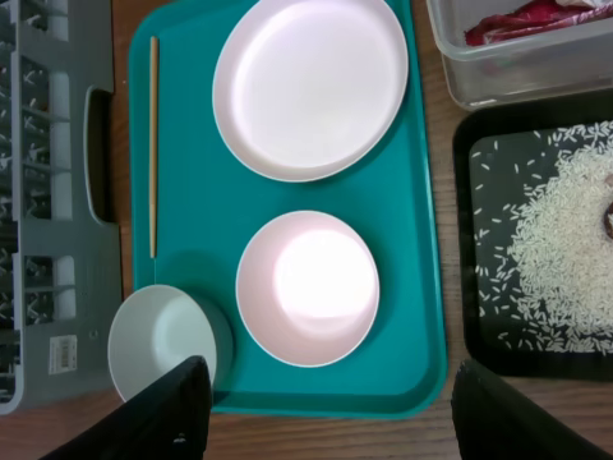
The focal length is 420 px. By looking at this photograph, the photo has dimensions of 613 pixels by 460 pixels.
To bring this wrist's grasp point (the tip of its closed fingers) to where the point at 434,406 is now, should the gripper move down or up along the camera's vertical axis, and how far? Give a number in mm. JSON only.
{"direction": "down", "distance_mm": 106}

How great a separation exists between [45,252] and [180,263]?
4.66 inches

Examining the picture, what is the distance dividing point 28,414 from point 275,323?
360 millimetres

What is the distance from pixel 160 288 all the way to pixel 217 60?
23.5 cm

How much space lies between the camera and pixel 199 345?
40.7cm

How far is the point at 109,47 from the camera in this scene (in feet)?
1.62

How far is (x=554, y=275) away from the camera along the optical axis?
29.4 centimetres

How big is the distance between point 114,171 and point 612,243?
480 millimetres

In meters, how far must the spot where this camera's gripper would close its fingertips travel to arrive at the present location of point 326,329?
0.26

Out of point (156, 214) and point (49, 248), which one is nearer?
point (49, 248)

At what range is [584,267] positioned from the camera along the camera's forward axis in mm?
286

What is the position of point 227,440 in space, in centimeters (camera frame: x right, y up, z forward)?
(-7.3, -19.8, 39.5)

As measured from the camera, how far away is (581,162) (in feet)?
0.96

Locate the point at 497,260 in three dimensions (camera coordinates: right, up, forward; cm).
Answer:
(14.8, -2.3, 31.1)

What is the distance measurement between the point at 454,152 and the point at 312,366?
0.20 m

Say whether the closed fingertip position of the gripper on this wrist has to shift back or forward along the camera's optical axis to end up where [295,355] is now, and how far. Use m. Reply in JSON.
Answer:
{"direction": "forward", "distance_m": 0.239}

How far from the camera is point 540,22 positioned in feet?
0.93

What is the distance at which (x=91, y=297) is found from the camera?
42.5cm

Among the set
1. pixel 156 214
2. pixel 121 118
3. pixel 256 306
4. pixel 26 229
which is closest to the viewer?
pixel 256 306

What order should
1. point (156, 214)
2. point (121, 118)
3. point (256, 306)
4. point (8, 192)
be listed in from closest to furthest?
point (256, 306) < point (156, 214) < point (121, 118) < point (8, 192)

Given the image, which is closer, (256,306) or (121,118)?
(256,306)

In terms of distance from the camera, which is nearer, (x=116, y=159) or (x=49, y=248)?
(x=49, y=248)

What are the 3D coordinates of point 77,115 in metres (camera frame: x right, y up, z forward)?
(-0.237, 0.119, 0.440)

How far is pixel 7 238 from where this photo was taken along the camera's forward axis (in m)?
0.51

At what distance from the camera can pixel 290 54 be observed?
1.277ft

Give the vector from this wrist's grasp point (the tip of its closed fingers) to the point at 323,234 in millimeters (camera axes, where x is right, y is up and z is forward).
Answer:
(10, 31, 255)

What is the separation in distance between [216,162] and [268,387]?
8.74 inches
